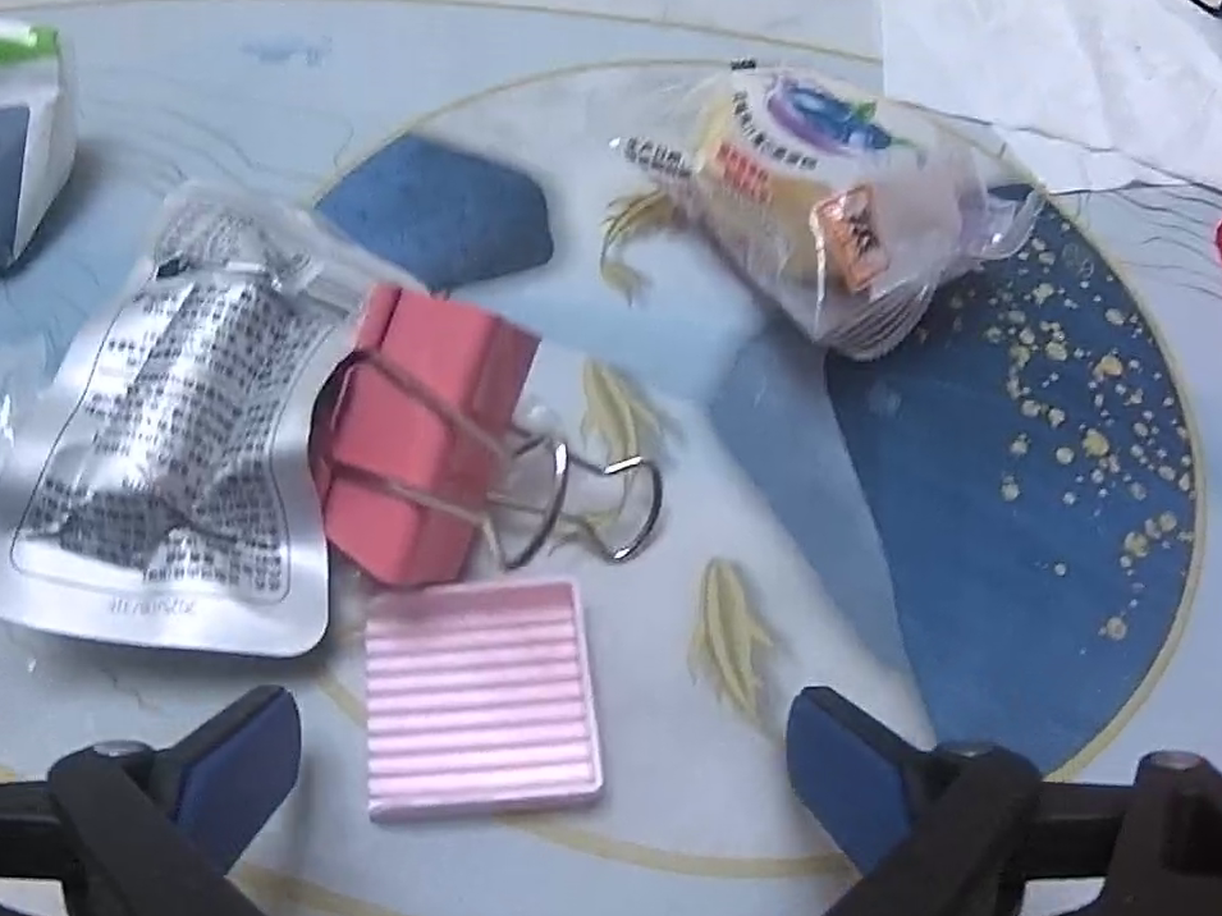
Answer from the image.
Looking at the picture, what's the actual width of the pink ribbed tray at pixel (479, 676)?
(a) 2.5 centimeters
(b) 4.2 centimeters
(b)

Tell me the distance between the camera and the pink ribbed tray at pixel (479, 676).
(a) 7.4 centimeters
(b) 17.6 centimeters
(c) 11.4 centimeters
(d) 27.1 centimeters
(b)

